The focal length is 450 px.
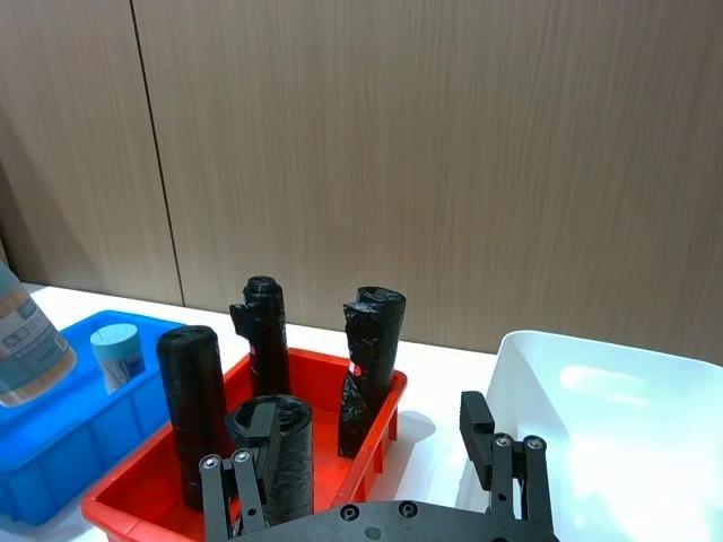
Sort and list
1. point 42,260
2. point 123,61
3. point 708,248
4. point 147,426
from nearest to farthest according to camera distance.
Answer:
1. point 147,426
2. point 708,248
3. point 123,61
4. point 42,260

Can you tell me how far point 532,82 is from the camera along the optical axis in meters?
0.49

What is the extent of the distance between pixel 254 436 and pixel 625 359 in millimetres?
391

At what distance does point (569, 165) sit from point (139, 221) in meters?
0.64

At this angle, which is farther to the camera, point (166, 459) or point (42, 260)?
point (42, 260)

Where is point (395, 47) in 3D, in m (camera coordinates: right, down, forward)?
(0.043, -0.263, 0.520)

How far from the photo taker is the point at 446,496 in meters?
0.40

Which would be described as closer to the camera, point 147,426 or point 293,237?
point 147,426

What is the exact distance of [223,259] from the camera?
0.70 meters

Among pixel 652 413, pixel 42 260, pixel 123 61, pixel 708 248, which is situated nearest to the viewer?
pixel 652 413

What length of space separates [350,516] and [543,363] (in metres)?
0.39

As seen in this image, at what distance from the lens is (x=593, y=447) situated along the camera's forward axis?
443mm

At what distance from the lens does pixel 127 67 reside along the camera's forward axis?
2.058ft

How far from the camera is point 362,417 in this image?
421mm

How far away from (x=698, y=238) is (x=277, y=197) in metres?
0.52

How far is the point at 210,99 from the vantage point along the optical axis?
0.61 meters

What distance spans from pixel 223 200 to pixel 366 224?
224mm

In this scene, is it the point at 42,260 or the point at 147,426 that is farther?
the point at 42,260

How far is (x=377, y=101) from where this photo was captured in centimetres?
54.8

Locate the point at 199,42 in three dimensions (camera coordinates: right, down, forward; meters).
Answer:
(-0.213, -0.306, 0.588)

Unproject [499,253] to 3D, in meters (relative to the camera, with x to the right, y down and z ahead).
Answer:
(0.181, -0.023, 0.571)

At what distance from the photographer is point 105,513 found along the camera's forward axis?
0.30 m

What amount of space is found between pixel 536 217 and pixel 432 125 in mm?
169
